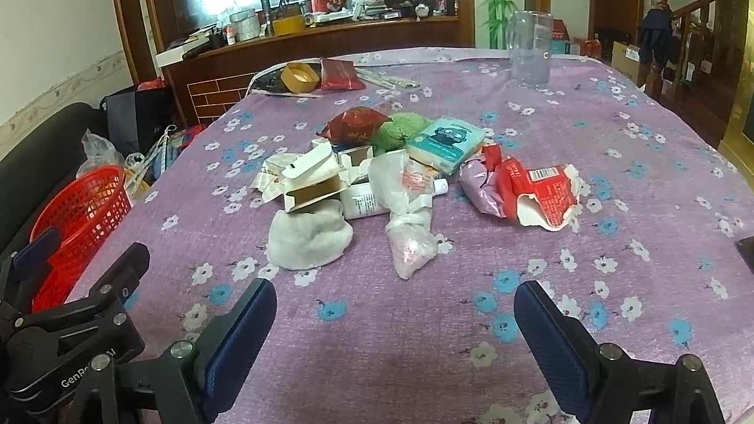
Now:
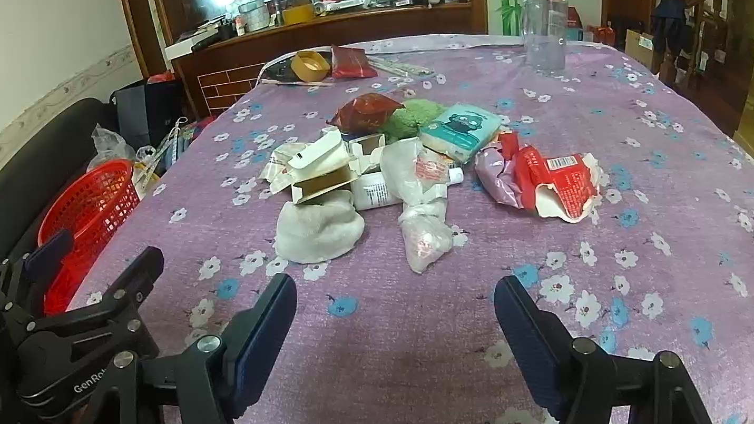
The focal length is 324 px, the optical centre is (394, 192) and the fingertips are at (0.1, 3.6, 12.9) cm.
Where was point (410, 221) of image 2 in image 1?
[397, 230]
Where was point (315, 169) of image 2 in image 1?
[307, 179]
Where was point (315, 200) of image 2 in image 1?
[306, 209]
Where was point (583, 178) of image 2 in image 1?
[564, 188]
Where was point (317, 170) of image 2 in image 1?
[308, 180]
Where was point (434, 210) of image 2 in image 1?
[420, 220]
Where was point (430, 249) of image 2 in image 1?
[415, 256]
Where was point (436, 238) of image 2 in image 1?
[421, 245]
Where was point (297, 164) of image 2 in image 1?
[290, 174]
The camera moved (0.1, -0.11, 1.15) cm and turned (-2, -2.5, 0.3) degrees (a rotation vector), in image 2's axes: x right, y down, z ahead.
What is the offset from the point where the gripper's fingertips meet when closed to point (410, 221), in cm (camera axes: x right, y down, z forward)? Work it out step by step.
Match in image 1: (397, 230)
Lens distortion: small
Corrected for the turn = (397, 230) rotated by (2, 2.5, -0.3) degrees = (411, 219)
Shift in y = 219 - 221 = -2 px, too small to triangulate
Depth by eye: about 23.5 cm
Right of the camera = (x - centre x) * depth / focal length = (410 - 394) * 23.5 / 324 = 1.2 cm
Down from the camera = (y - centre y) * depth / focal length = (221 - 192) * 23.5 / 324 = 2.1 cm
Offset = (right, down, depth) - fingertips = (1.2, 2.1, 23.5) - (0.1, 3.6, 12.9) = (1.1, -1.5, 10.6) cm
Is that point where the fingertips would close? no
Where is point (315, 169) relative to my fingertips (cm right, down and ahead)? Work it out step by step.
Match in image 1: (307, 179)
Lens distortion: small
Corrected for the turn = (307, 179) rotated by (2, 2.5, -0.3) degrees = (322, 168)
Shift in x = 322 - 315 = 7 px, too small to triangulate
Depth by eye: about 21.5 cm
Right of the camera = (x - centre x) * depth / focal length = (315 - 394) * 21.5 / 324 = -5.2 cm
Down from the camera = (y - centre y) * depth / focal length = (169 - 192) * 21.5 / 324 = -1.5 cm
Offset = (right, down, depth) - fingertips = (-5.2, -1.5, 21.5) - (0.1, 3.6, 12.9) = (-5.3, -5.1, 8.6) cm
Is that point where the fingertips would close? no
